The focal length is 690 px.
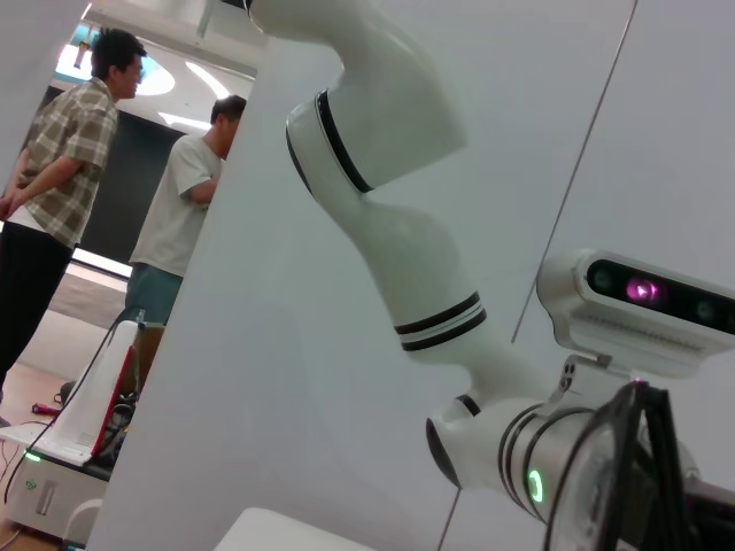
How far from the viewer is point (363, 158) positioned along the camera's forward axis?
1.268 ft

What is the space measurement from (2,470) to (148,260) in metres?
0.655

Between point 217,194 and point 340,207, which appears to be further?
point 217,194

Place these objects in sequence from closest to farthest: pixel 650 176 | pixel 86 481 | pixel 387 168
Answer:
pixel 387 168, pixel 650 176, pixel 86 481

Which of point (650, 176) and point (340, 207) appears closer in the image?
point (340, 207)

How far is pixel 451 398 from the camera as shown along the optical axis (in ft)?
2.421

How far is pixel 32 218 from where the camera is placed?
200.2 centimetres

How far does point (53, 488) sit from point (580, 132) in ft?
4.819

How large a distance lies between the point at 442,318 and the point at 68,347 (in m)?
2.525

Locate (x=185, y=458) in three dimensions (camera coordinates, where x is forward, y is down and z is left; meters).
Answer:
(0.757, 0.196, 0.205)

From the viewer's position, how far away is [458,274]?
1.356ft

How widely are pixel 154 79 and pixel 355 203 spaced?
11.994 feet

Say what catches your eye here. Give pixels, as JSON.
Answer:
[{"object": "lens", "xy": [598, 482]}]

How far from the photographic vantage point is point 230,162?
2.520ft

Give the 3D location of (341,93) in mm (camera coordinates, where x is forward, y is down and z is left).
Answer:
(382, -101, 18)

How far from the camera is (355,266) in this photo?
2.464 ft

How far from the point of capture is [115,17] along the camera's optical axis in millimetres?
3483

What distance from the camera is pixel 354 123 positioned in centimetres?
37.9
